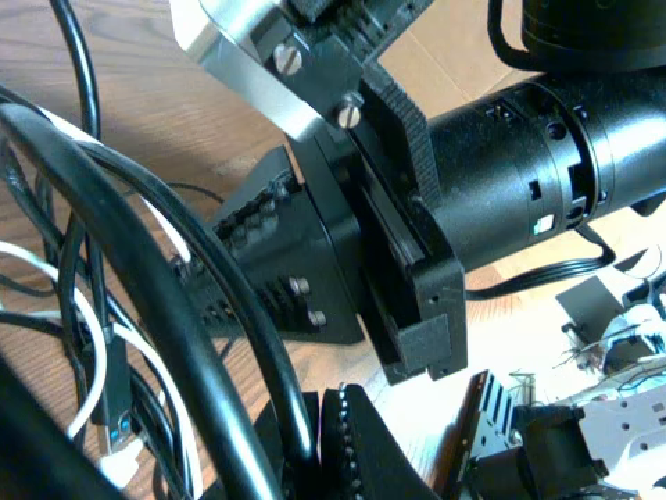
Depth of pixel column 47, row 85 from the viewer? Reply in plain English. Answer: Pixel column 47, row 85 appears at a camera distance of 41.6 centimeters.
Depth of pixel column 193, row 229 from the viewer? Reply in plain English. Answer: Pixel column 193, row 229 appears at a camera distance of 8.5 centimeters.
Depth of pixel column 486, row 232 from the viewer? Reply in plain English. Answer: Pixel column 486, row 232 appears at a camera distance of 14.2 centimeters.
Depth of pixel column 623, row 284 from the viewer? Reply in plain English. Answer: Pixel column 623, row 284 appears at a camera distance of 344.8 centimeters.
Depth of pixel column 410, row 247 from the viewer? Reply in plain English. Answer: Pixel column 410, row 247 appears at a camera distance of 12.1 centimeters.
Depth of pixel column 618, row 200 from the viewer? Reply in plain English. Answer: Pixel column 618, row 200 appears at a camera distance of 14.8 centimeters.
